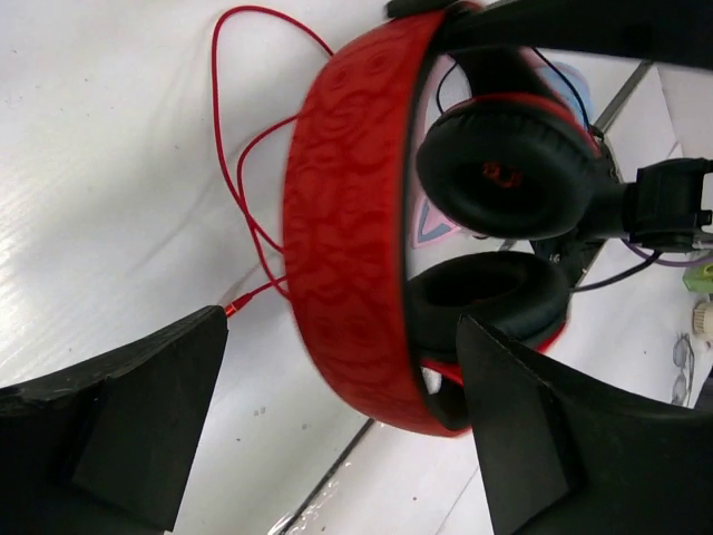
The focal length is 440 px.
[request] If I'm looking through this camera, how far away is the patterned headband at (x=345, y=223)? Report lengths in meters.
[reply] Approximately 0.113 m
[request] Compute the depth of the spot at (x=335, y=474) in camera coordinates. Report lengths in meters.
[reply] Approximately 0.347 m
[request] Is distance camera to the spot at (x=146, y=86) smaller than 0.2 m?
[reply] No
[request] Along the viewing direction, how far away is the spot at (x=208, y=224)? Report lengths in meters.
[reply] Approximately 0.280 m
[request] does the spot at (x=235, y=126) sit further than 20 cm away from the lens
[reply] Yes
